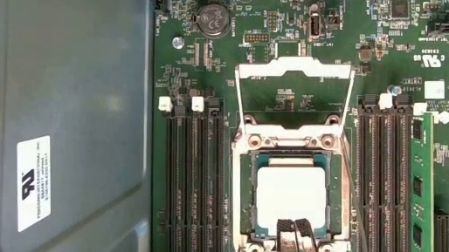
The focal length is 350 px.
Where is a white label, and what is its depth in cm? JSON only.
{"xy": [34, 182], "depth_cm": 11.9}
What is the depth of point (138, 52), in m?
0.210
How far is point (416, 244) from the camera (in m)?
0.209
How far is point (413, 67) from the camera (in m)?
0.225
